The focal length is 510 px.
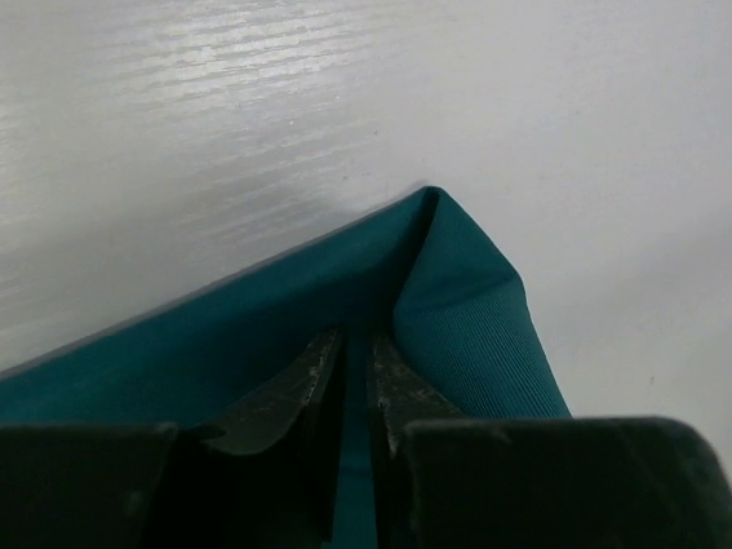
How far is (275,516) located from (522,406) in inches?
3.40

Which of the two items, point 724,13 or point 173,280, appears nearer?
point 173,280

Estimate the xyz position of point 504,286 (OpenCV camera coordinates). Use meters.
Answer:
(0.041, 0.003, 0.148)

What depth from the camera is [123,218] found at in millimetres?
120

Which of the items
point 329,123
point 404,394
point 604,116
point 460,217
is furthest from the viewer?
point 604,116

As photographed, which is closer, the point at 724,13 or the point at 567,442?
the point at 567,442

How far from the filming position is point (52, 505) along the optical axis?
31 mm

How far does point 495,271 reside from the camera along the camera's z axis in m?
0.15

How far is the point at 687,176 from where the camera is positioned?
0.754 feet

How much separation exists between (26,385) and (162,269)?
41 mm

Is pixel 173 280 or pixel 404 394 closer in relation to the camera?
pixel 404 394

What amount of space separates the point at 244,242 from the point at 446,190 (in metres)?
0.07

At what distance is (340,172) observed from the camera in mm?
143

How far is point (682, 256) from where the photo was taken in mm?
250

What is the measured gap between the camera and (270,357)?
14.9cm

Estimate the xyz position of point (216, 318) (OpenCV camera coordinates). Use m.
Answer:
(-0.040, 0.012, 0.137)

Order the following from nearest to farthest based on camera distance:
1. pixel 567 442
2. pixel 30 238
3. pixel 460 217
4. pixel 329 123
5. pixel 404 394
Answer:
pixel 567 442
pixel 404 394
pixel 30 238
pixel 329 123
pixel 460 217

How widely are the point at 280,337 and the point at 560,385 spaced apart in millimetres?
147

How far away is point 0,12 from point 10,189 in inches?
1.34

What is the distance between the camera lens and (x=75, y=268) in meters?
0.12

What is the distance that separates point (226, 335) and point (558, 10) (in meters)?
0.15

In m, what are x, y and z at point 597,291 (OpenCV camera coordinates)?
(0.103, 0.007, 0.223)

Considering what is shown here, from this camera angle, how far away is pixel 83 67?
107 mm
